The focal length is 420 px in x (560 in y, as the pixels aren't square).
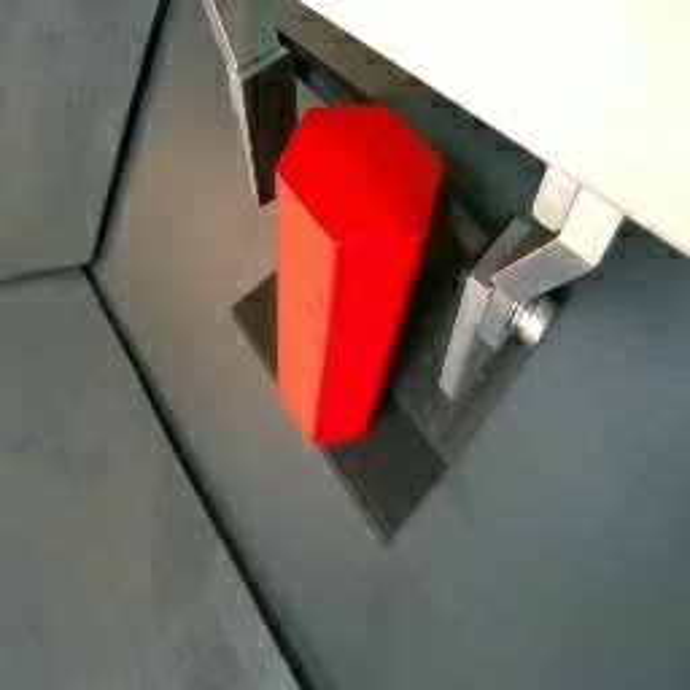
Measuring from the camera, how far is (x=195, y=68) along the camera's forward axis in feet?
0.908

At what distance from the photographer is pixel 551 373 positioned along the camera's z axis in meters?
0.176

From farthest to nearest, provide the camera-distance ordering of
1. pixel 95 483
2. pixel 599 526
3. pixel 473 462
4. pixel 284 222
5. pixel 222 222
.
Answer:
1. pixel 95 483
2. pixel 222 222
3. pixel 473 462
4. pixel 599 526
5. pixel 284 222

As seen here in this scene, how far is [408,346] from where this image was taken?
20.3 cm

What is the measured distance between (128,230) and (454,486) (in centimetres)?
28.5

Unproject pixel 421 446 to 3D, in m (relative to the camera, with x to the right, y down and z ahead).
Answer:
(0.040, 0.036, 0.201)

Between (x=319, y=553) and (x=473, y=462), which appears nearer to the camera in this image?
(x=473, y=462)

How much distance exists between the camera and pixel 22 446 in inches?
12.30

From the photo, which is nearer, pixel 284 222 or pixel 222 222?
pixel 284 222

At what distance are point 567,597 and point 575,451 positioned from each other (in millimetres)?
49

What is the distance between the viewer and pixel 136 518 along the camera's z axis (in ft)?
0.958

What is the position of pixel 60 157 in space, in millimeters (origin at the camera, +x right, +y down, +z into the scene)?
(-213, -108, 320)

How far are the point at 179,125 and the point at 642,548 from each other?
0.315 meters

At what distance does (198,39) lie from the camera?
0.896 feet

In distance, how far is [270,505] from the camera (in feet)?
0.890

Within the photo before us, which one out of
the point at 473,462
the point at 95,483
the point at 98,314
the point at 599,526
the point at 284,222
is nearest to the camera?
the point at 284,222

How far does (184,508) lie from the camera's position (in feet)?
0.963

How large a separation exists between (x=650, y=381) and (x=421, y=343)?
3.54 inches

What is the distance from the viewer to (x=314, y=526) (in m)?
0.253

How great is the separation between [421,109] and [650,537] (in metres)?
0.166

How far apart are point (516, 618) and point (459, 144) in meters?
0.165

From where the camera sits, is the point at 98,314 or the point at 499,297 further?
the point at 98,314

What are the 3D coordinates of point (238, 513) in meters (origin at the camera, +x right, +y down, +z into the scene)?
(-0.068, 0.087, 0.289)
